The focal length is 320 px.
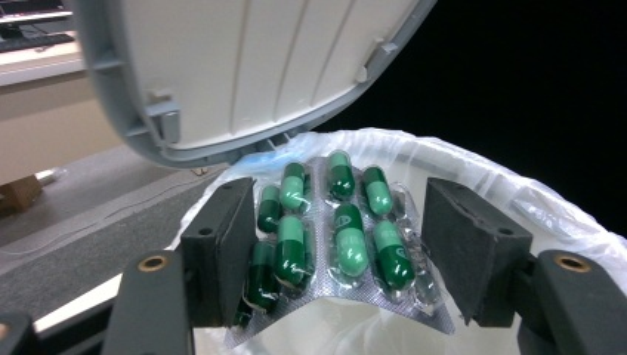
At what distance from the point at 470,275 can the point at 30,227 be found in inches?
76.85

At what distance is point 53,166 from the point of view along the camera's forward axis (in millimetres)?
1294

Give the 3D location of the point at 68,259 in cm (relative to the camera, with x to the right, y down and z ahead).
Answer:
(-101.0, 33.7, 131.2)

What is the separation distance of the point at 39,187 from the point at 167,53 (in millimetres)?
2087

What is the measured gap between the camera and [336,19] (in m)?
0.182

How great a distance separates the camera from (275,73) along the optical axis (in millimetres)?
187

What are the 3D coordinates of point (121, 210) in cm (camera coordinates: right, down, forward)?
(-93.8, 16.1, 156.2)

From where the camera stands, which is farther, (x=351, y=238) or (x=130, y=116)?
(x=130, y=116)

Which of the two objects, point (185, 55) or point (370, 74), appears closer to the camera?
point (185, 55)

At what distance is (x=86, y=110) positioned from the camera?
1.290 meters

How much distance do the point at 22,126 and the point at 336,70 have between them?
145.0 cm

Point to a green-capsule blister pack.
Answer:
(333, 237)

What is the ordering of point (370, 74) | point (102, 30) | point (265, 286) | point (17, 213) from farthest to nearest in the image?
point (17, 213) → point (370, 74) → point (102, 30) → point (265, 286)

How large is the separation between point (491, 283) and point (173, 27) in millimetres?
137

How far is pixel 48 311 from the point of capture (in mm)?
1126

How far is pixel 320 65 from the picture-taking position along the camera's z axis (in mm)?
207

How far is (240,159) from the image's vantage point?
224 millimetres

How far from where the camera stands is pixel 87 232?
143.8 cm
